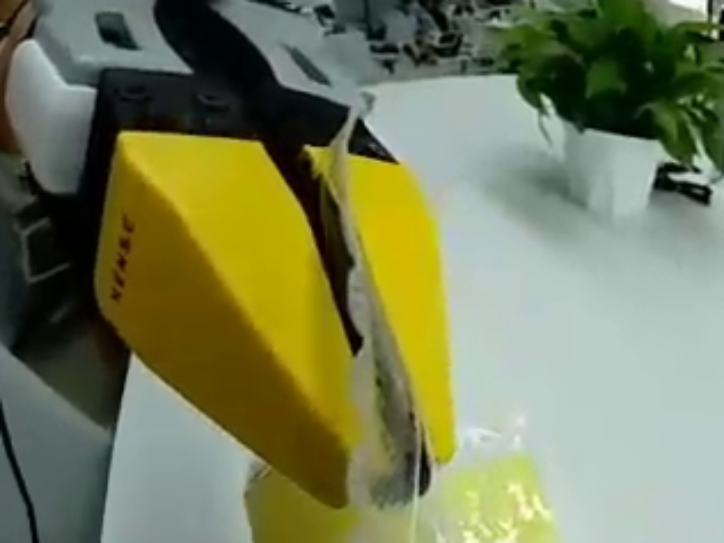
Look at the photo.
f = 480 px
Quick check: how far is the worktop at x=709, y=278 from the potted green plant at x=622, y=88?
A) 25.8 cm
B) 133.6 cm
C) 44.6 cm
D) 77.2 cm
A) 25.8 cm

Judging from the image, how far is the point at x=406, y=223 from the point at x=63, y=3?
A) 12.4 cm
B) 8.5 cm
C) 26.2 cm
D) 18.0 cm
B) 8.5 cm

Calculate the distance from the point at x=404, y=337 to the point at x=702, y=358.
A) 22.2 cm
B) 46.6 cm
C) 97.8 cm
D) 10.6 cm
B) 46.6 cm

